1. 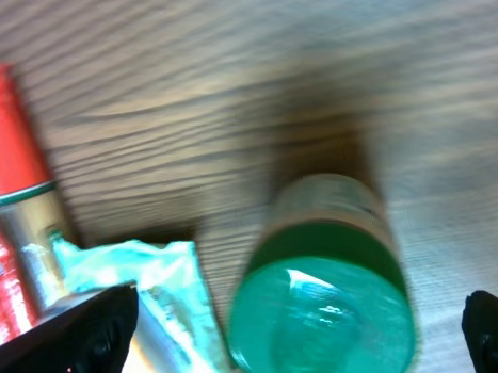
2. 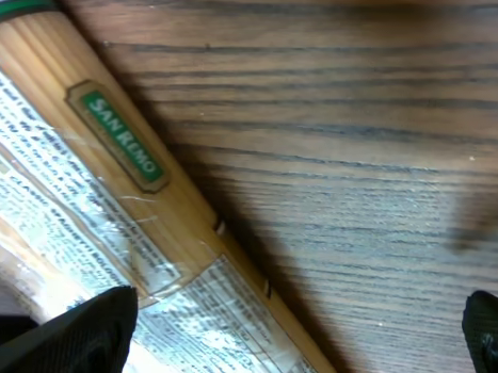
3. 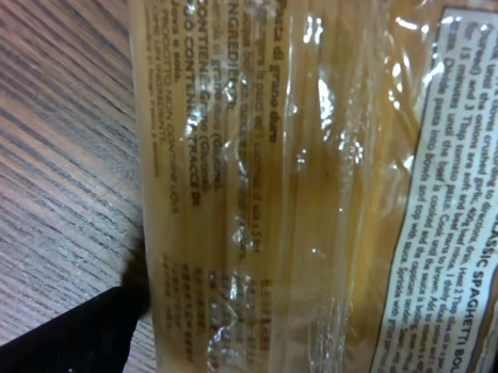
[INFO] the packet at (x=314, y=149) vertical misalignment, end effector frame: Up: 5 cm
